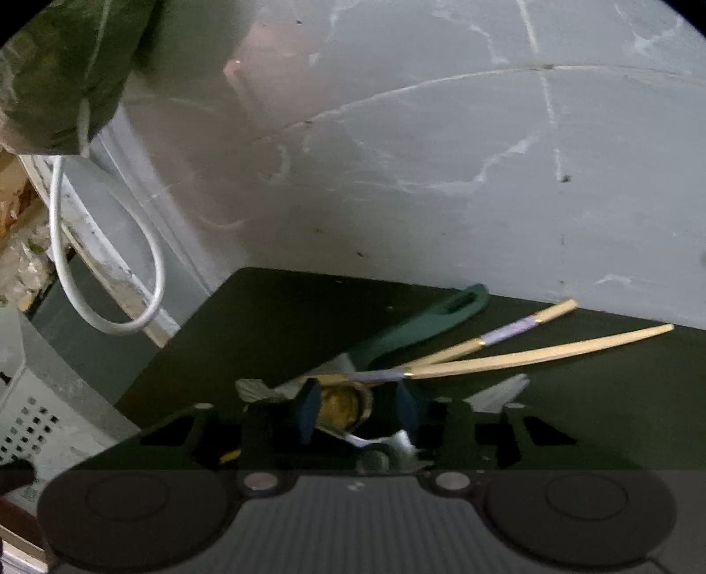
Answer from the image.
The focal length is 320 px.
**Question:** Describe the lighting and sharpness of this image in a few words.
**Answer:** Dim lighting, somewhat soft focus

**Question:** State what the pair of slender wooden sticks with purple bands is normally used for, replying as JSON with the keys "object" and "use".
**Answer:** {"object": "chopsticks", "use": "picking up food"}

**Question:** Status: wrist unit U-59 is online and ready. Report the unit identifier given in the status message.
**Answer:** U-59

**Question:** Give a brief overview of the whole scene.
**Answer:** A gripper reaches over a dark surface set against a grey, marble-patterned wall. Several utensils lie in a loose pile near its jaws, and a pale perforated container stands at the left. A white loop of cord or tubing hangs above the container, below a dark greenish item.

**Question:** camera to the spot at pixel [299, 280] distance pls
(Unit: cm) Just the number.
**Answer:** 31.6

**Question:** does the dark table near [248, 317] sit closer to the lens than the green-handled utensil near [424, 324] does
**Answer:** no

